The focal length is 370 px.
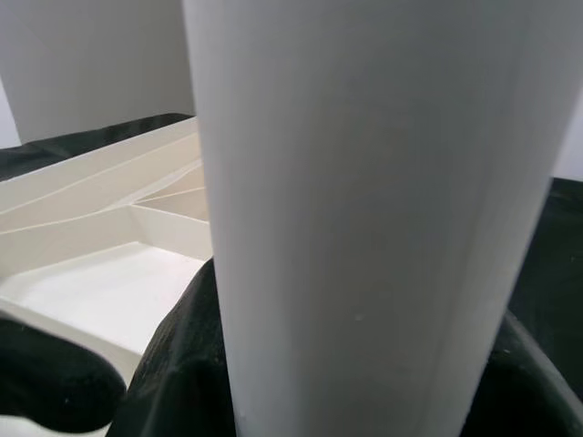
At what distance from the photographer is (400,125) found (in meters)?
0.043

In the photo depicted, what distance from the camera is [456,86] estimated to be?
42mm

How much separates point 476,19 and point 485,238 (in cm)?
2.8

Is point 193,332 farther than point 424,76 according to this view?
Yes

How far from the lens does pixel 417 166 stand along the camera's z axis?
0.146ft

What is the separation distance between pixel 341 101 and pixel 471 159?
0.018 metres

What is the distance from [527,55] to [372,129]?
20 mm

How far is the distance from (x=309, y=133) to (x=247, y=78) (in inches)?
0.42

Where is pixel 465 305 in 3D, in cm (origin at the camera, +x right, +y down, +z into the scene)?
(2.6, 1.4, 5.5)

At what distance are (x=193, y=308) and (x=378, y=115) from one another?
1.79 inches

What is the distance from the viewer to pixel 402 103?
0.138 feet

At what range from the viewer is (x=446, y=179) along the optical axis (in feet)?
0.149

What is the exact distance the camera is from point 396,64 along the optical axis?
0.041m

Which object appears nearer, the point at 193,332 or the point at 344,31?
the point at 344,31

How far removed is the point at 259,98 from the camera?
0.046 meters

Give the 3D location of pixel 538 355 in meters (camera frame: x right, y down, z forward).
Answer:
(0.042, 0.024, 0.062)

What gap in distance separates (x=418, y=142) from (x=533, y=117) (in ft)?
0.051

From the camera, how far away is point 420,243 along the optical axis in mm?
48

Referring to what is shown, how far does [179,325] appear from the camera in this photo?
63 mm

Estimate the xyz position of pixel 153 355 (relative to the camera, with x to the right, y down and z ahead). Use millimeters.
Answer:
(-23, 24, 61)
